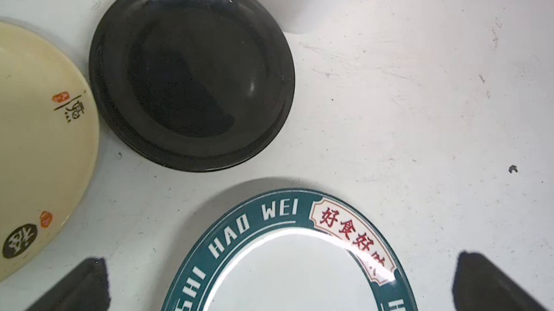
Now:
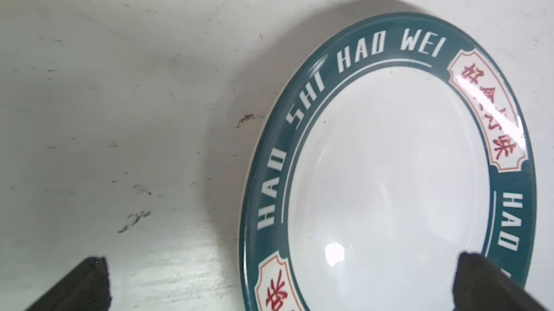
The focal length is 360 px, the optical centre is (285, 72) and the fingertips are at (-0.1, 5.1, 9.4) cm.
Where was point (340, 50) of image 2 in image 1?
[210, 243]
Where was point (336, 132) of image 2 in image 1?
[227, 306]
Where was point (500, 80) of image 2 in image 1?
[353, 213]
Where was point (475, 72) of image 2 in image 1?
[332, 213]
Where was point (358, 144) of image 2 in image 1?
[248, 308]
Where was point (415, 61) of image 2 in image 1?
[280, 223]
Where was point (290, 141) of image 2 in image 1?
out of view
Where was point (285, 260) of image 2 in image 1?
out of view
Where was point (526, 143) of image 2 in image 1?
[391, 255]
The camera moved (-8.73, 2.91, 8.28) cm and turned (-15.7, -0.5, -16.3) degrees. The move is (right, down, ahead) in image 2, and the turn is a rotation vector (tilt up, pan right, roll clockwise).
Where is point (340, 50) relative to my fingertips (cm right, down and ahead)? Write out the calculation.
In image 1: (210, 243)
Lens distortion: small
Corrected for the turn = (210, 243) rotated by (15.7, 0.5, 16.3) degrees = (191, 110)
Disparity in x = 191 - 340 = -149 px
Pixels from centre = 191 - 285 = -94 px
Depth = (focal length · move right - pixels from centre · move ahead) / disparity = (360 · (-8.73) - (-94) · 8.28) / (-149) = (-3142.8 - (-778.32)) / (-149) = -2364.48 / (-149) = 15.9 cm
Right of the camera = (x - centre x) · depth / focal length = (340 - 285) · 15.9 / 360 = 2.4 cm
Down from the camera = (y - centre y) · depth / focal length = (50 - 72) · 15.9 / 360 = -1.0 cm
From the fingertips = (right, down, depth) - fingertips = (2.4, -1.0, 15.9) - (-0.1, 5.1, 9.4) = (2.5, -6.1, 6.5) cm
Between the fingers? no
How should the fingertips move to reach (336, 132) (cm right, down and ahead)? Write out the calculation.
In image 1: (227, 306)
Lens distortion: small
Corrected for the turn = (227, 306) rotated by (15.7, 0.5, 16.3) degrees = (194, 164)
Disparity in x = 194 - 336 = -142 px
Pixels from centre = 194 - 285 = -91 px
Depth = (focal length · move right - pixels from centre · move ahead) / disparity = (360 · (-8.73) - (-91) · 8.28) / (-142) = (-3142.8 - (-753.48)) / (-142) = -2389.32 / (-142) = 16.8 cm
Right of the camera ≈ 2.4 cm
Down from the camera ≈ 2.6 cm
From the fingertips = (right, down, depth) - fingertips = (2.4, 2.6, 16.8) - (-0.1, 5.1, 9.4) = (2.5, -2.5, 7.4) cm
Between the fingers? no
